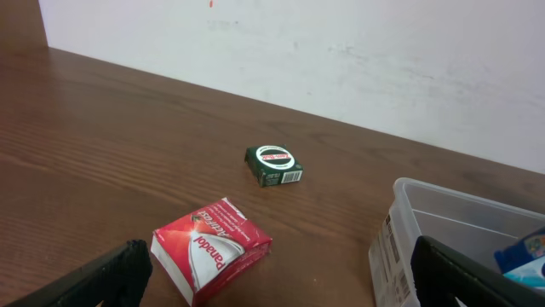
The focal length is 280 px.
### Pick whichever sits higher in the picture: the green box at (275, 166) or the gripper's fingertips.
the green box at (275, 166)

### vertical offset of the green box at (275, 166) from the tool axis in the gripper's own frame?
down 4.3 inches

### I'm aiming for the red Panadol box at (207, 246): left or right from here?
left

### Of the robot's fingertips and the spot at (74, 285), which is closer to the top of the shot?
the robot's fingertips

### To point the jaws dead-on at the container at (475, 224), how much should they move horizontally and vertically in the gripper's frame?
right 8.5 inches, down 4.9 inches

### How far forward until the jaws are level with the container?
6.3 inches

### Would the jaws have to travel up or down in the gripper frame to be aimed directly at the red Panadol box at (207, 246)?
down

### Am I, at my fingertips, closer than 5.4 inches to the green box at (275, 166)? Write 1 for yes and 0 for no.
0

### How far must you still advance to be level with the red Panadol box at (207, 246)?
4.3 inches

